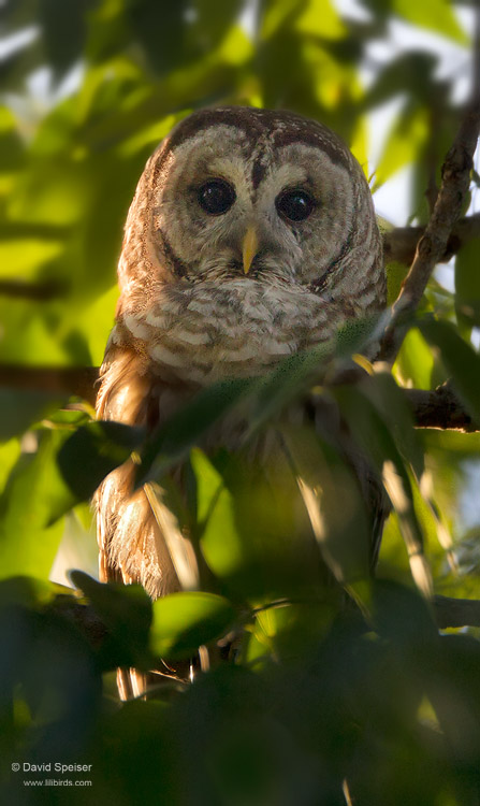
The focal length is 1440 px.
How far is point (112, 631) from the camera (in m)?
0.500
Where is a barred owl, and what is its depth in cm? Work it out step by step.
Pixel: (226, 284)
Opposite edges: (122, 692), (303, 120)
Apparent size = √((303 - 122)² + (692 - 120)²) = 600 px
Physical size ≈ 32.0 cm
Distance = focal length × physical size / apparent size = 1440 × 32.0 / 600 = 76.8 cm
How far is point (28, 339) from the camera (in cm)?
51.4
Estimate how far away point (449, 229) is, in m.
0.617
